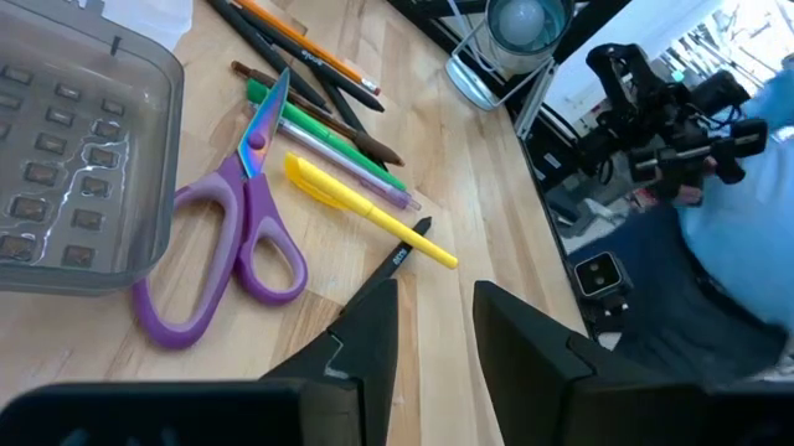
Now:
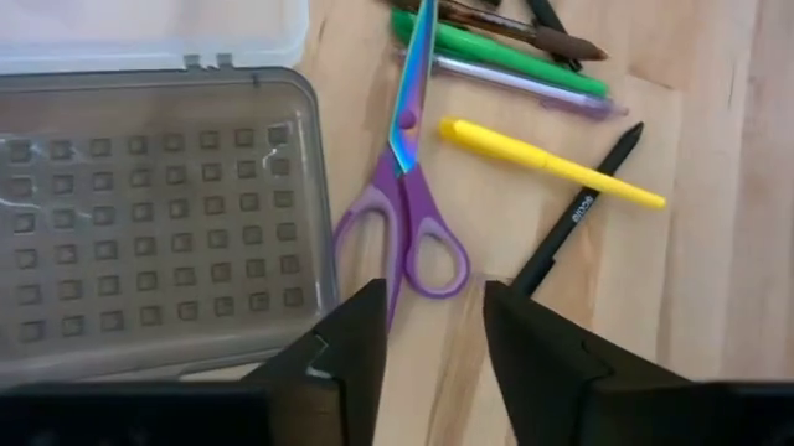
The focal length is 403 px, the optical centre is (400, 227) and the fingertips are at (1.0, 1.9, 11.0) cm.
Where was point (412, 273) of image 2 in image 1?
[248, 266]
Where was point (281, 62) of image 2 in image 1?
[153, 36]
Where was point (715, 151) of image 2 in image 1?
[475, 253]
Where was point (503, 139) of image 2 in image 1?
[338, 181]
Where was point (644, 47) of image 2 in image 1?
[422, 178]
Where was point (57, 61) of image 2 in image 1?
out of view
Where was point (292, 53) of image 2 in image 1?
[167, 35]
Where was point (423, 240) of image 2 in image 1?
[257, 245]
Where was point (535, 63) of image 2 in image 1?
[356, 152]
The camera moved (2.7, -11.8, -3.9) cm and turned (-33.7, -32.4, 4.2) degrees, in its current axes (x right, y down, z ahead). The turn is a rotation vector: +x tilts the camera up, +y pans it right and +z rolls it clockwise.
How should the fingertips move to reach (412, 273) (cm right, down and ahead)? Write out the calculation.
Match in image 1: (248, 266)
Lens distortion: small
With the camera's turn undone = (248, 266) rotated by (33.7, 32.4, -4.2) degrees = (481, 12)
Shift in y = 12 − 273 = -261 px
Pixels from centre = 12 − 227 = -215 px
Depth = (focal length × move down − pixels from centre × move ahead) / shift = (403 × (-11.8) − (-215) × (-3.9)) / (-261) = (-4755.4 − 838.5) / (-261) = -5593.9 / (-261) = 21.4 cm
Right of the camera = (x − centre x) × depth / focal length = (412 − 400) × 21.4 / 403 = 0.6 cm
Down from the camera = (y − centre y) × depth / focal length = (273 − 227) × 21.4 / 403 = 2.4 cm
Offset = (right, down, depth) − fingertips = (0.6, 2.4, 21.4) − (1.0, 1.9, 11.0) = (-0.4, 0.5, 10.4) cm
Would closing now pinch that exact spot? no
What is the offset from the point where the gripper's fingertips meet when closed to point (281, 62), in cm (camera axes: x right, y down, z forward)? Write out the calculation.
Match in image 1: (153, 36)
Lens distortion: small
With the camera's turn undone = (153, 36) rotated by (33.7, 32.4, -4.2) degrees = (326, -296)
Shift in y = -296 − 62 = -358 px
Pixels from centre = -296 − 227 = -523 px
Depth = (focal length × move down − pixels from centre × move ahead) / shift = (403 × (-11.8) − (-523) × (-3.9)) / (-358) = (-4755.4 − 2039.7) / (-358) = -6795.1 / (-358) = 19.0 cm
Right of the camera = (x − centre x) × depth / focal length = (281 − 400) × 19.0 / 403 = -5.6 cm
Down from the camera = (y − centre y) × depth / focal length = (62 − 227) × 19.0 / 403 = -7.8 cm
Offset = (right, down, depth) − fingertips = (-5.6, -7.8, 19.0) − (1.0, 1.9, 11.0) = (-6.6, -9.7, 8.0) cm
Would closing now pinch that exact spot? no
